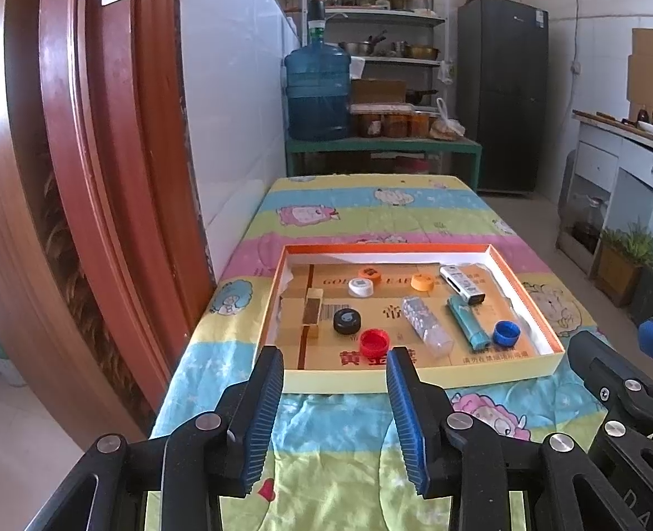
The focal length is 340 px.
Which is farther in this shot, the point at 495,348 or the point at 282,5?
the point at 282,5

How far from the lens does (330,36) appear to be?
2.158m

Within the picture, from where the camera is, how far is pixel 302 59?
1160 mm

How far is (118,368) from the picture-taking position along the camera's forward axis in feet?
1.544

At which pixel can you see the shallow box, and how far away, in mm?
[522, 297], 369 mm

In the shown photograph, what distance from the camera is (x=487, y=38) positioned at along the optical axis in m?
1.717

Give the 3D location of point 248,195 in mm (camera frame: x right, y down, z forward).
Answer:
(-158, -139, 667)

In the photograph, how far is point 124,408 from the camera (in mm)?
509

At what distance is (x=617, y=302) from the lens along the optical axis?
1.100 meters

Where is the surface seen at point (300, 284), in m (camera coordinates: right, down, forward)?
(-0.034, 0.025, 0.447)

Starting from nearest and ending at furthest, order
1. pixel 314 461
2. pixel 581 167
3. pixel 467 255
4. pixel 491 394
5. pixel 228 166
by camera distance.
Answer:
pixel 314 461
pixel 491 394
pixel 467 255
pixel 228 166
pixel 581 167

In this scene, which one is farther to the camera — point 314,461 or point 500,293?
point 500,293

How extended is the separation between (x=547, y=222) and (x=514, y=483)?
2331 millimetres

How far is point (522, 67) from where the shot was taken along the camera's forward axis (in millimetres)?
1796

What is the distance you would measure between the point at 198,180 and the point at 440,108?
122.8cm

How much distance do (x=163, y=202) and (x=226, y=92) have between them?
11.03 inches

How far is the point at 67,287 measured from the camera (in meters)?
0.380

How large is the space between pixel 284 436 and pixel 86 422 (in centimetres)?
61.6
